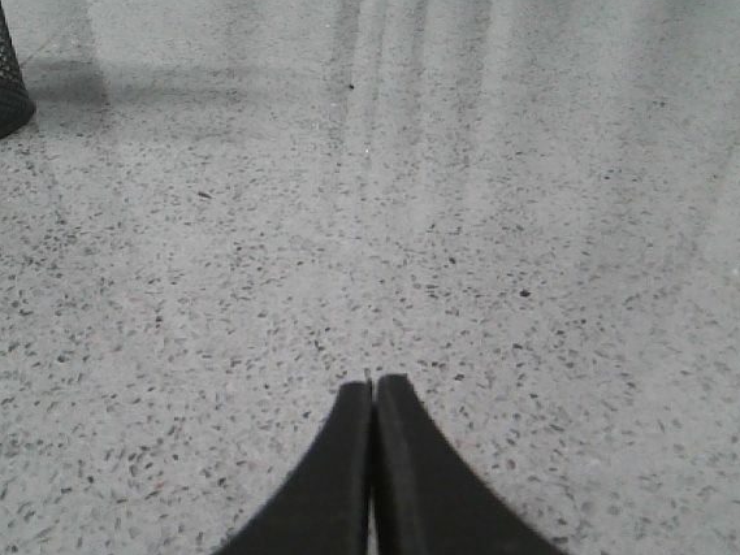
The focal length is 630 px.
Question: the depth at the spot at (411, 346)? (Unit: centimetres)
Answer: ~19 centimeters

Question: Which has the larger depth value, the spot at (260, 55) or the spot at (35, 395)?
Answer: The spot at (260, 55)

Question: How far from the camera would you say the spot at (527, 432) is? (Unit: centimetres)
Answer: ~16 centimeters

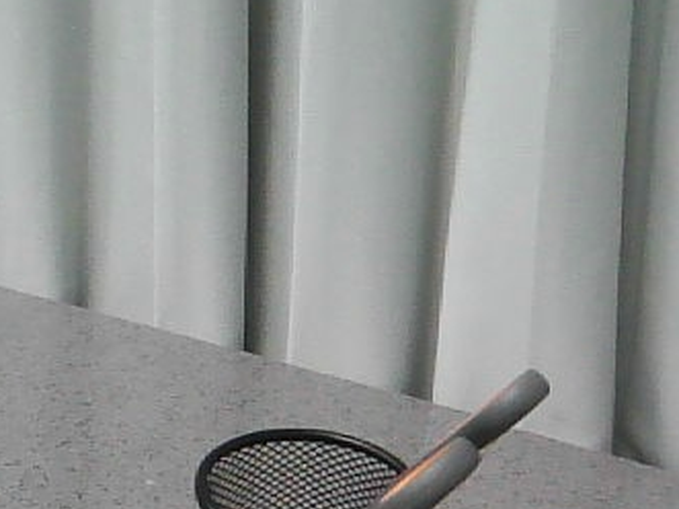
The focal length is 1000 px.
Question: the depth at the spot at (641, 267)? (Unit: centimetres)
Answer: ~66 centimeters

Question: Which has the larger depth value, the spot at (495, 35) or the spot at (226, 288)?
Answer: The spot at (226, 288)

Question: How far from the camera would you say the spot at (87, 202) is? (Unit: centimetres)
Answer: ~82 centimeters

